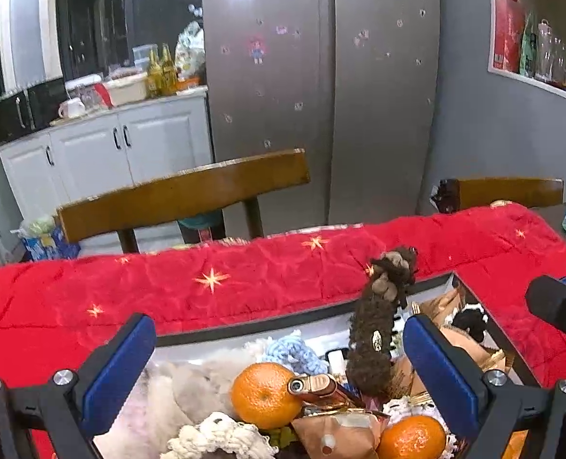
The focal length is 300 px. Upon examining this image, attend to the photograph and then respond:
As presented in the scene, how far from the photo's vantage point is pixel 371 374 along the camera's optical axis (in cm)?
16.8

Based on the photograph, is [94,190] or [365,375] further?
[94,190]

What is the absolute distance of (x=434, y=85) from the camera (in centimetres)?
97.3

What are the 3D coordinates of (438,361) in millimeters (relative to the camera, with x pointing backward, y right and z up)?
(-79, 51, -43)

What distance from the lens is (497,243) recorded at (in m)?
0.327

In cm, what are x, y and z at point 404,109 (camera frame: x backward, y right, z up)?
(-101.7, 47.9, 47.2)

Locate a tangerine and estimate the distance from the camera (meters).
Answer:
(264, 394), 0.129 meters

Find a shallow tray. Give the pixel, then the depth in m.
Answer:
(259, 327), 0.208 m

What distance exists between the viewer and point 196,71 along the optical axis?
129.2 centimetres

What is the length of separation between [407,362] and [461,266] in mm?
190

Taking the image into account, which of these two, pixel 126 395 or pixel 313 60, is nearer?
pixel 126 395

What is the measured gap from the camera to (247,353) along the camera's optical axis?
17.9 cm

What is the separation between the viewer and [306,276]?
0.977 ft

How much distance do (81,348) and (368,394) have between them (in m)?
0.253

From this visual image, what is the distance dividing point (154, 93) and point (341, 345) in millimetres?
1460

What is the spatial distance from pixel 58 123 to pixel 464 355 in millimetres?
1728

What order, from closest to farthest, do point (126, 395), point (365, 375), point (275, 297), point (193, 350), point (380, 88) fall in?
point (126, 395), point (365, 375), point (193, 350), point (275, 297), point (380, 88)

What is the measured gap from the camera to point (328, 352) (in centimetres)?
20.6

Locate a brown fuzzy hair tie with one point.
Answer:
(379, 332)

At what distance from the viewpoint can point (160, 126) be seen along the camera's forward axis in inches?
50.05
